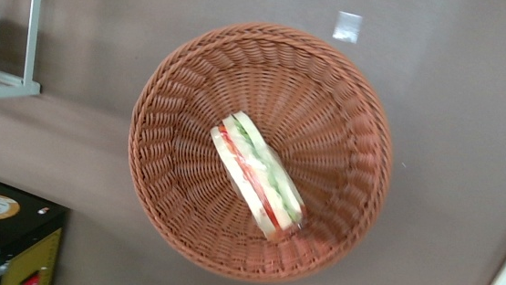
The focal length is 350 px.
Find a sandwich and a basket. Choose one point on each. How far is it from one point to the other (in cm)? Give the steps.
Sandwich: at (269, 191), depth ≈ 34.9 cm
Basket: at (311, 103), depth ≈ 41.3 cm
Gap across the image ≈ 11.1 cm
Depth gap = 41.3 − 34.9 = 6.4 cm
Distance = √(gap across the image² + depth gap²) = √(11.1² + 6.4²) = 12.8 cm
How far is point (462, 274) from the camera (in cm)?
46.6
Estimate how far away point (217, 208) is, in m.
0.463
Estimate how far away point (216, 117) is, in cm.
41.8
